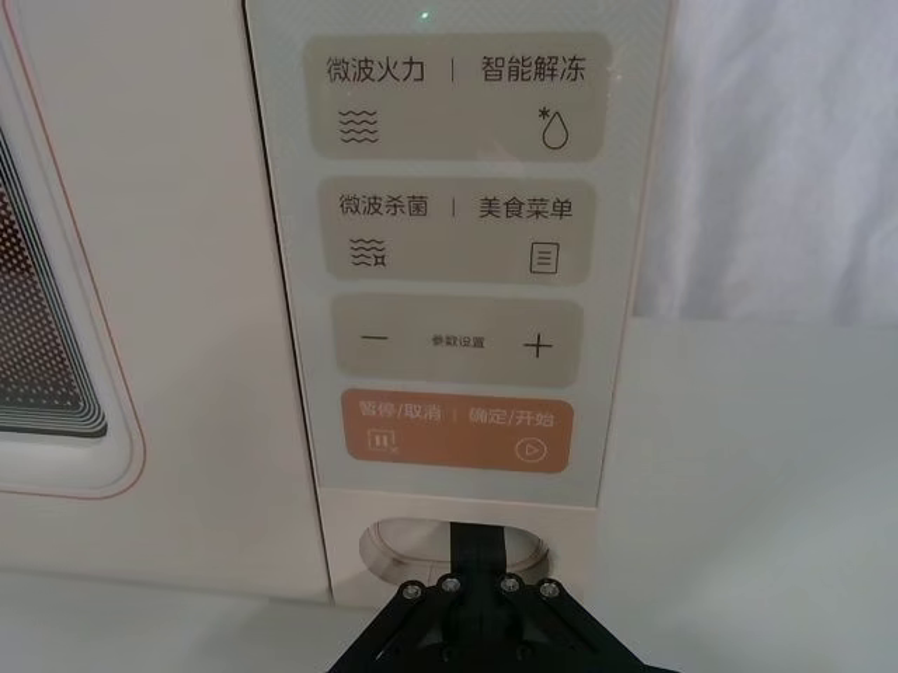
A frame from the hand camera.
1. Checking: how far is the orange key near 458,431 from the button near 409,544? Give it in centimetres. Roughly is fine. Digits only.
5
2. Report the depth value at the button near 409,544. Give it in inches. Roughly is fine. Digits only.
6
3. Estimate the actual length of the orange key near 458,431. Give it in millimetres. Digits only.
59
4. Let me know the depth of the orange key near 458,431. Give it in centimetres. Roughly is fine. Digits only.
14
